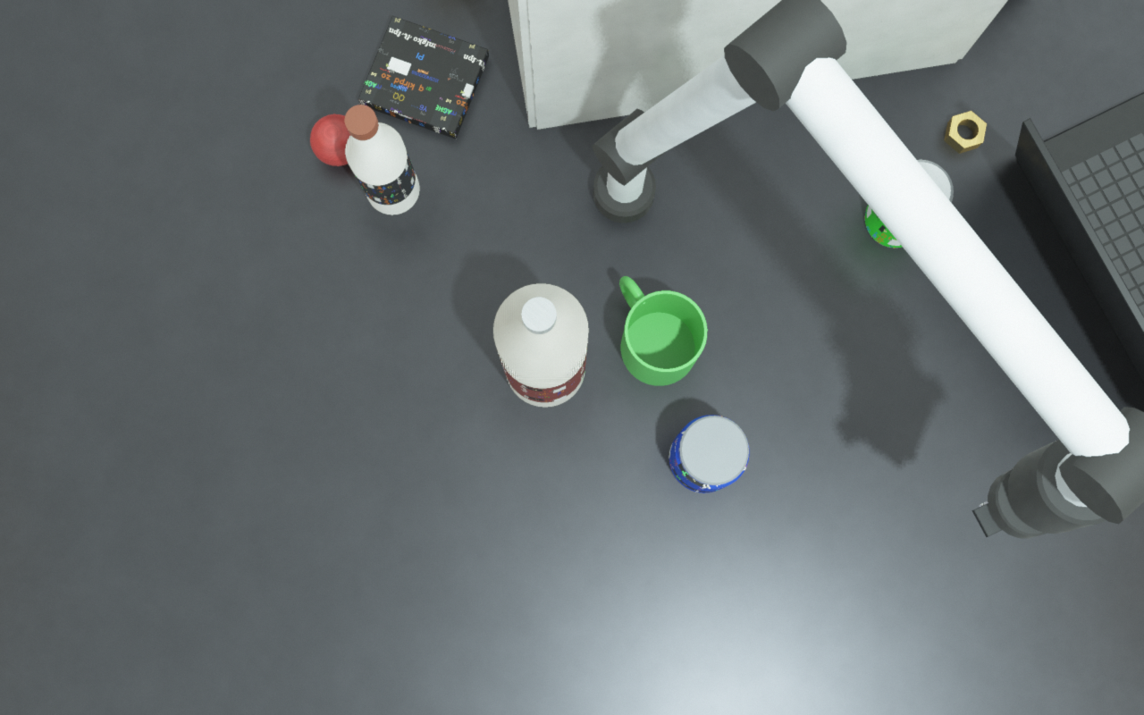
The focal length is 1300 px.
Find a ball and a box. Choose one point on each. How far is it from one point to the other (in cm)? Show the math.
Ball: pixel (330, 139), depth ≈ 141.1 cm
Box: pixel (424, 77), depth ≈ 145.8 cm
Difference in the image plane ≈ 12.4 cm
Depth difference = 145.8 - 141.1 = 4.7 cm
Total distance = sqrt(difference in the image plane^2 + depth difference^2) = sqrt(12.4^2 + 4.7^2) = 13.3 cm
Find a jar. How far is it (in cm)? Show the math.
Position in the image: (709, 454)
Opposite edges: (680, 483), (737, 426)
Span in pixels = sqrt((737 - 680)^2 + (483 - 426)^2) = 81 px
Actual span ≈ 8.4 cm
Distance = focal length * actual span / span in pixels = 1300 * 8.4 / 81 = 134.8 cm
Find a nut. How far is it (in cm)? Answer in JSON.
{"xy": [970, 122], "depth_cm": 146.2}
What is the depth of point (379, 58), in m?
1.461
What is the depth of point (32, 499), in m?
1.405
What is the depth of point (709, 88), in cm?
92.9
